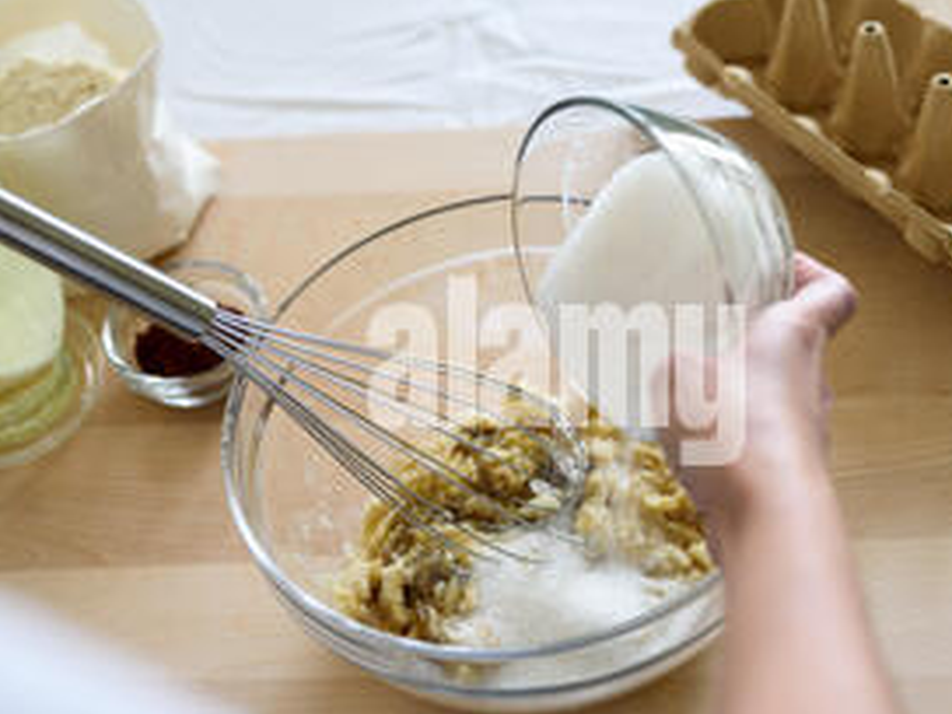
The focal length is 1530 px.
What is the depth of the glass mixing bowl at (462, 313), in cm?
76.7
